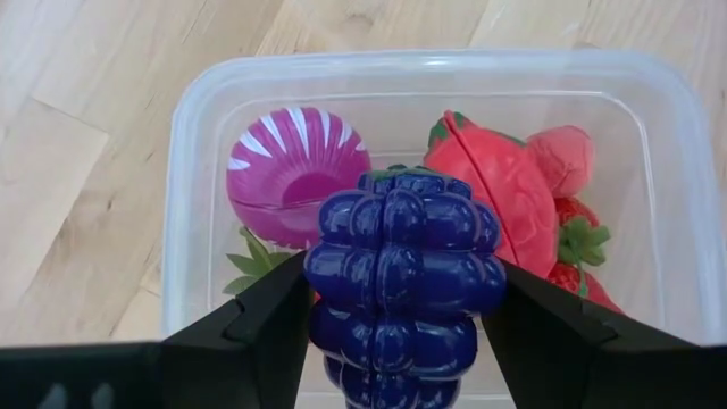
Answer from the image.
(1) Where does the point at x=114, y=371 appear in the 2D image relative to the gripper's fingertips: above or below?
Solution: Below.
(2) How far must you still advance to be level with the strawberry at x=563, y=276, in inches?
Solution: 0.9 in.
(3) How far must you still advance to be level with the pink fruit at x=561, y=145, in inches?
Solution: 1.7 in.
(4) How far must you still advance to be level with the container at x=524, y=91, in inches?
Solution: 2.0 in.
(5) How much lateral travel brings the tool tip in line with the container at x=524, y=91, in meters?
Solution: Right 0.050 m.
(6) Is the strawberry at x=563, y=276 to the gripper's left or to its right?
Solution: Right.
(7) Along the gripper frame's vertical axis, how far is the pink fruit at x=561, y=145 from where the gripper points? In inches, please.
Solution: Up 1.2 in.
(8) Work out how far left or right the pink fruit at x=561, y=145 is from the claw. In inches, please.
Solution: Right 2.5 in.
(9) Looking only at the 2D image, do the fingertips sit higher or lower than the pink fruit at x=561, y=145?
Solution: Lower.
